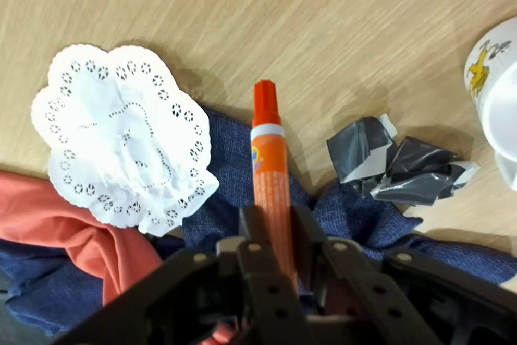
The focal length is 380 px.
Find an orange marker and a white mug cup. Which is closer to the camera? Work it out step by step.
Orange marker: at (269, 170), depth ≈ 16.8 cm
White mug cup: at (501, 60), depth ≈ 25.1 cm
Comparison: 16.8 < 25.1
Closer: orange marker
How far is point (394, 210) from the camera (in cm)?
38.7
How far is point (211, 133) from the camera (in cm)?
40.9
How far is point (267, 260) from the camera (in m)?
0.120
